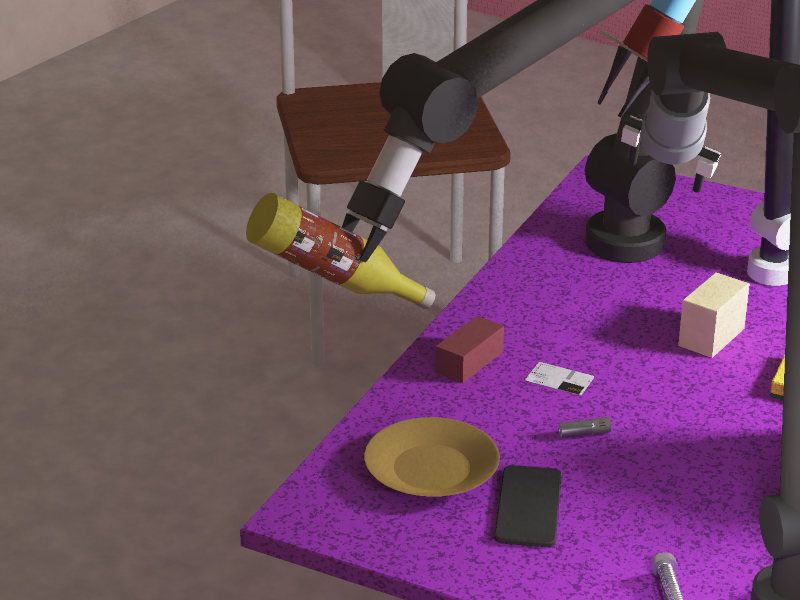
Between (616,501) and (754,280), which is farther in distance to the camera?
(754,280)

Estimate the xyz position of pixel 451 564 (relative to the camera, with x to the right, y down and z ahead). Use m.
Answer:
(0.063, 0.324, 2.201)

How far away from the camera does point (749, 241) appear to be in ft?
9.531

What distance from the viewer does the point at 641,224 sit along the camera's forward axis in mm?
2842

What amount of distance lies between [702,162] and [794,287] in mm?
410

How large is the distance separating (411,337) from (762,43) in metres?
1.686

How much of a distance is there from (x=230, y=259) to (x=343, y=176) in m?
0.697

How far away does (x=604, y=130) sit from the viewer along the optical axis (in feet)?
15.784

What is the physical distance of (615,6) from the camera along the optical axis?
2.621 meters

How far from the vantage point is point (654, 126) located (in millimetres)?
2267

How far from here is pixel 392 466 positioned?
2.368m

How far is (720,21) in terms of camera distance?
506.6cm

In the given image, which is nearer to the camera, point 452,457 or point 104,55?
point 452,457

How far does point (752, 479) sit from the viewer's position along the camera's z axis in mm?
2351

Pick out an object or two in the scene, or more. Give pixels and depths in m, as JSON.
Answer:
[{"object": "card", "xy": [559, 378], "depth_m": 2.557}, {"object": "plate", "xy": [432, 456], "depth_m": 2.388}]

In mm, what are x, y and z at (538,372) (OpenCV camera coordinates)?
(198, 104, 2570)

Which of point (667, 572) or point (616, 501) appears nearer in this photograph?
point (667, 572)

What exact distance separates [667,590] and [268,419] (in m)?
1.625
